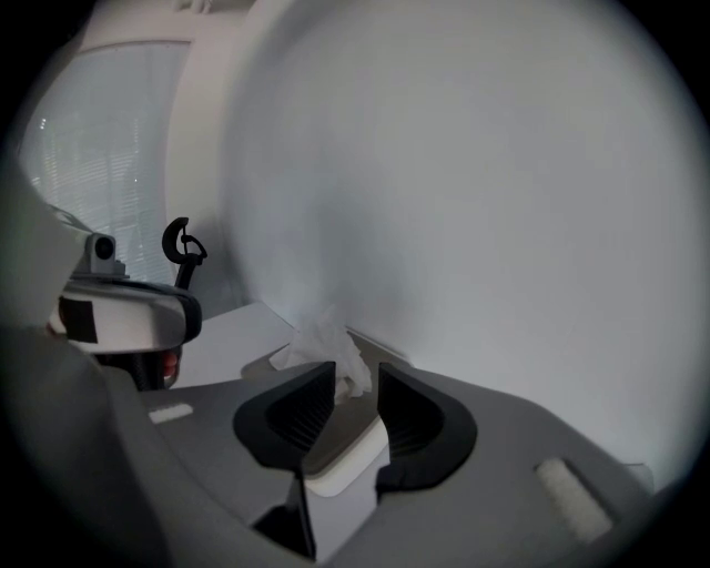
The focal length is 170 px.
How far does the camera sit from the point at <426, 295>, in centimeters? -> Maybe 13.5 cm.
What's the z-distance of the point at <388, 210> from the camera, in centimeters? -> Depth: 13.4 cm.
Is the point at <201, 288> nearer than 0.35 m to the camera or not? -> no
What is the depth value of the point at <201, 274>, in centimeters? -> It's about 71.1 cm away.
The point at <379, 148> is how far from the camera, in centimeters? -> That's 11.9 cm.
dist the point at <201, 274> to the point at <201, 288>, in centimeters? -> 8.0 cm
